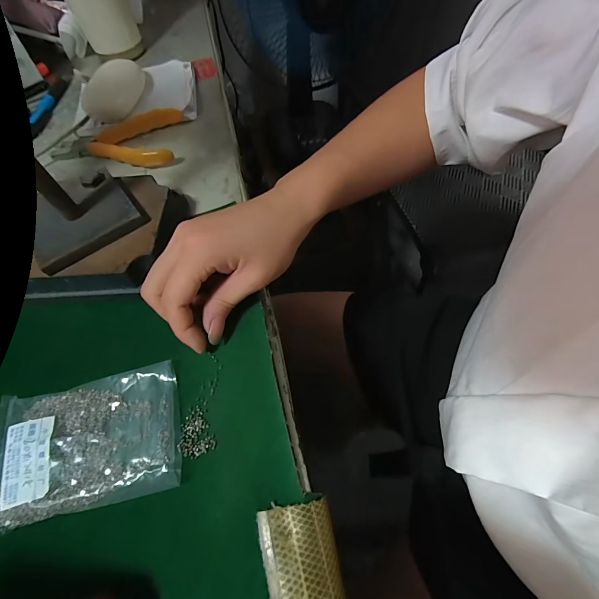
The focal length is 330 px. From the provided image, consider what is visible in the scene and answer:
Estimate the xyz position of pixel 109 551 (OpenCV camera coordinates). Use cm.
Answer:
(-10.7, 14.3, 18.6)

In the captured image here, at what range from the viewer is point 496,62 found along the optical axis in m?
0.22

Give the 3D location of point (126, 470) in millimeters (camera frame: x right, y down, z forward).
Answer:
(-108, 107, 206)

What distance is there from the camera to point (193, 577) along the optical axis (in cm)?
18.0

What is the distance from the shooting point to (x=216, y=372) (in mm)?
236

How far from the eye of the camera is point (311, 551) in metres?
0.18

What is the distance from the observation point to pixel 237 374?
23.2 cm

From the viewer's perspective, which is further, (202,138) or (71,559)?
(202,138)

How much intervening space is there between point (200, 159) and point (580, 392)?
363 mm

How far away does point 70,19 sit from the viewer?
0.42m

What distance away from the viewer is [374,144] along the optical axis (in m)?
0.27

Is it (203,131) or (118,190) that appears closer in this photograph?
(118,190)

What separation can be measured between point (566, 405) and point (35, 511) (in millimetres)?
285

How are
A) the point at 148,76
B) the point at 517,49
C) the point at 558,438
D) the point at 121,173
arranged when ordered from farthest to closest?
the point at 148,76 → the point at 121,173 → the point at 517,49 → the point at 558,438

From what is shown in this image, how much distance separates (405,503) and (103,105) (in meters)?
0.56

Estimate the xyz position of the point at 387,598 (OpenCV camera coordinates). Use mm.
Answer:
(81, 275, 303)

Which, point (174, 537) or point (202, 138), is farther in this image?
point (202, 138)

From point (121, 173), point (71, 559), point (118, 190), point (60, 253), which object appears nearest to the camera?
point (71, 559)

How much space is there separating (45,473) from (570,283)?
0.980 feet

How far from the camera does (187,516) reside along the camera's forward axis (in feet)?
0.64

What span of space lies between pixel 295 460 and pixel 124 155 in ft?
1.10

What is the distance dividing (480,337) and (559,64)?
16.7 cm

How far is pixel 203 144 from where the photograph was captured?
0.36 meters
